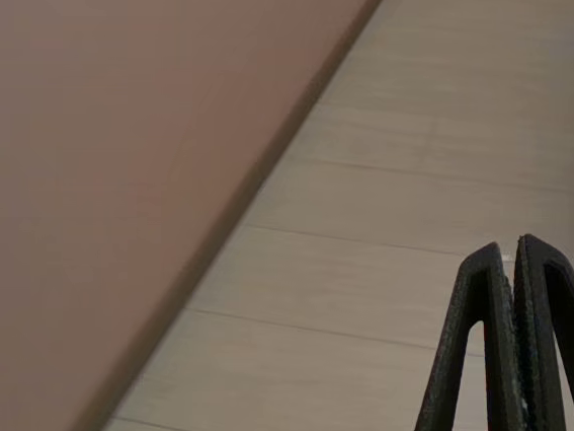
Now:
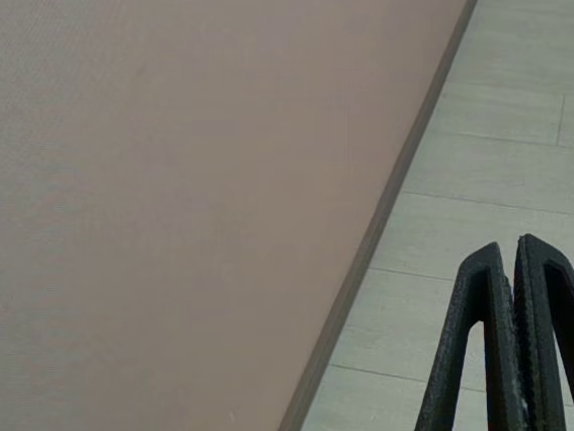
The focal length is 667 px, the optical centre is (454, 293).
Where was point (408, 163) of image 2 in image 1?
[254, 193]
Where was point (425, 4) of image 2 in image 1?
[269, 26]
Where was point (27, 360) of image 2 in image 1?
out of view
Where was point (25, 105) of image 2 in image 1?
out of view
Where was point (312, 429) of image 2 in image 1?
out of view
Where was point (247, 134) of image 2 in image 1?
out of view
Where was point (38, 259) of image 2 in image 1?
out of view
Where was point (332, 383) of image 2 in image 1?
out of view
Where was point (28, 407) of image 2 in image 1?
out of view
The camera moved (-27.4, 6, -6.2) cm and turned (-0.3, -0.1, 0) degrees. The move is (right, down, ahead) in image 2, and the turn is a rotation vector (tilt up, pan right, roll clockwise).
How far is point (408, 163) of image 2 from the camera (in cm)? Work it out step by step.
In image 1: (254, 193)
Lens distortion: small
Corrected for the turn = (254, 193) rotated by (0.3, 0.1, 0) degrees = (255, 189)
Shift in x = 255 - 408 = -153 px
Pixels from centre = 255 - 454 = -199 px
Depth = (focal length × move right - pixels from centre × move ahead) / shift = (667 × (-27.4) - (-199) × (-6.2)) / (-153) = (-18275.8 - 1233.8) / (-153) = -19509.6 / (-153) = 127.5 cm
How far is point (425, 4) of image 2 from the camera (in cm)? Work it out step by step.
In image 1: (269, 26)
Lens distortion: small
Corrected for the turn = (269, 26) rotated by (0.3, 0.1, 0) degrees = (270, 22)
Shift in x = 270 - 425 = -155 px
Pixels from centre = 270 - 454 = -184 px
Depth = (focal length × move right - pixels from centre × move ahead) / shift = (667 × (-27.4) - (-184) × (-6.2)) / (-155) = (-18275.8 - 1140.8) / (-155) = -19416.6 / (-155) = 125.3 cm
